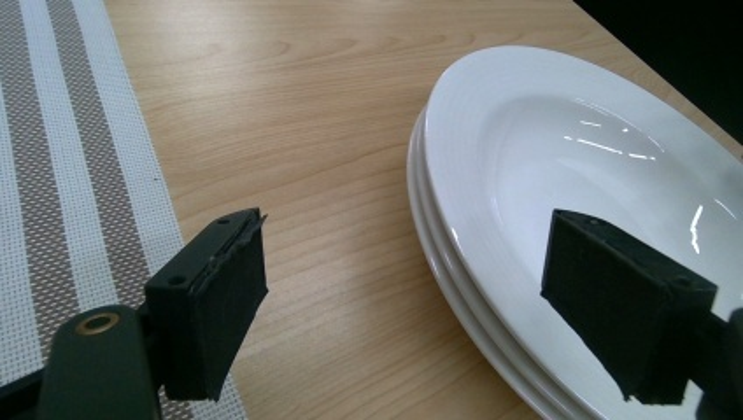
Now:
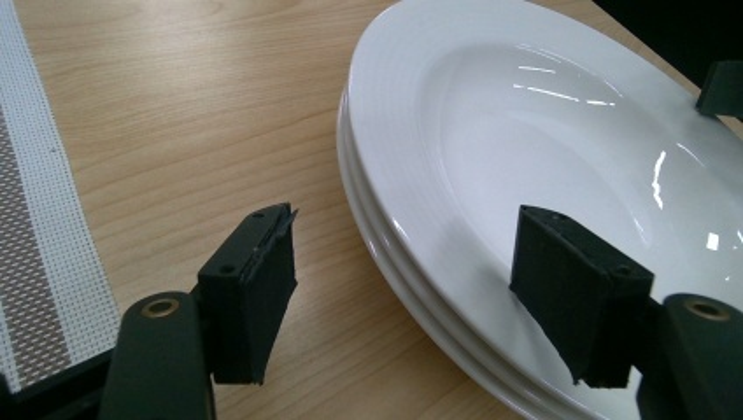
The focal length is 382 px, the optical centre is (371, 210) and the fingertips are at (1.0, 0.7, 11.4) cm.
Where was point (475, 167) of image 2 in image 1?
[523, 208]
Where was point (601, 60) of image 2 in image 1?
[644, 114]
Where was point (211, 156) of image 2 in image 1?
[285, 188]
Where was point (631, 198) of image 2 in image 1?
[666, 243]
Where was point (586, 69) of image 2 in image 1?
[632, 124]
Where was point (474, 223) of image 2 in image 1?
[524, 257]
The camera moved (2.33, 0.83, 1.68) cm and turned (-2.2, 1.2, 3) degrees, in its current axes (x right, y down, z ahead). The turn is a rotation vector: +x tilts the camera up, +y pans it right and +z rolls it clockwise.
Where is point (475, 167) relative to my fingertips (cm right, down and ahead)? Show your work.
In image 1: (523, 208)
Lens distortion: small
Without the rotation = (523, 208) rotated by (2.2, -1.2, -3) degrees = (513, 186)
Disparity in x = 513 - 475 = 38 px
Pixels from centre = 513 - 371 = 142 px
Depth = (focal length · move right - pixels from centre · move ahead) / disparity = (382 · 2.33 - 142 · 1.68) / 38 = (890.06 - 238.56) / 38 = 651.5 / 38 = 17.1 cm
Right of the camera = (x - centre x) · depth / focal length = (475 - 371) · 17.1 / 382 = 4.7 cm
Down from the camera = (y - centre y) · depth / focal length = (167 - 210) · 17.1 / 382 = -1.9 cm
Offset = (right, down, depth) - fingertips = (4.7, -1.9, 17.1) - (1.0, 0.7, 11.4) = (3.7, -2.6, 5.7) cm
Between the fingers? no
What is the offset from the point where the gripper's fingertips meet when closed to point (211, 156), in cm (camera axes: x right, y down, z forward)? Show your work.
In image 1: (285, 188)
Lens distortion: small
Without the rotation = (285, 188) rotated by (2.2, -1.2, -3) degrees = (275, 178)
Disparity in x = 275 - 211 = 64 px
Pixels from centre = 275 - 371 = -96 px
Depth = (focal length · move right - pixels from centre · move ahead) / disparity = (382 · 2.33 - (-96) · 1.68) / 64 = (890.06 - (-161.28)) / 64 = 1051.34 / 64 = 16.4 cm
Right of the camera = (x - centre x) · depth / focal length = (211 - 371) · 16.4 / 382 = -6.9 cm
Down from the camera = (y - centre y) · depth / focal length = (156 - 210) · 16.4 / 382 = -2.3 cm
Offset = (right, down, depth) - fingertips = (-6.9, -2.3, 16.4) - (1.0, 0.7, 11.4) = (-7.9, -3.0, 5.0) cm
Between the fingers? no
